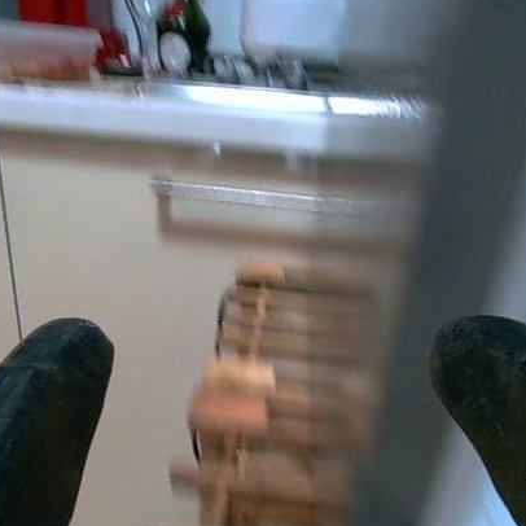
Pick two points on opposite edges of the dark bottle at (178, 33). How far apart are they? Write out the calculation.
Physical span ≈ 9.7 cm
Opposite edges: (157, 33), (210, 33)
Span in pixels = 210 − 157 = 53 px
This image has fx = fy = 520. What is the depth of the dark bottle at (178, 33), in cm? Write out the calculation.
Distance from the camera = focal length × physical span / span in pixels = 520 × 9.7 / 53 = 95.2 cm
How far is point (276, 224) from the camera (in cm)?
59.0
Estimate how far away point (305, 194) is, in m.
0.574
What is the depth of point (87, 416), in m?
0.089
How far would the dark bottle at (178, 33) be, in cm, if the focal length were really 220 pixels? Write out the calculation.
Distance from the camera = focal length × physical span / span in pixels = 220 × 9.7 / 53 = 40.3 cm
